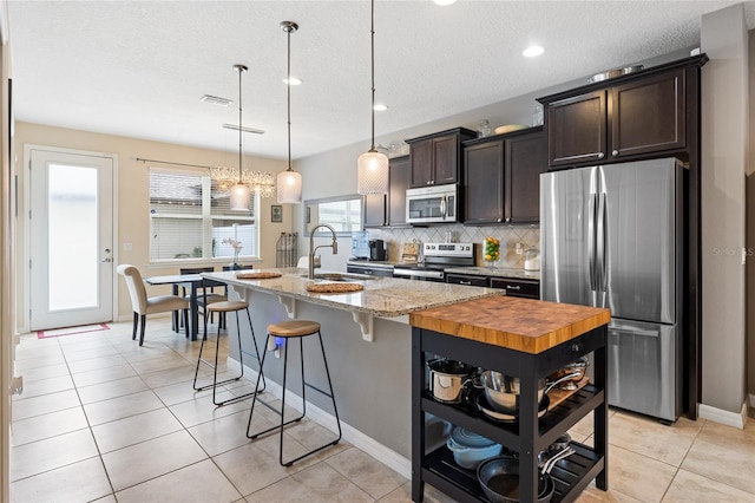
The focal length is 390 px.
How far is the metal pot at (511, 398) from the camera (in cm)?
161.0
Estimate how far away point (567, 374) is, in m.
1.834
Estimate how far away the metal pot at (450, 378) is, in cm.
177.8
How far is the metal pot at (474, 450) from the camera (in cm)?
192.8
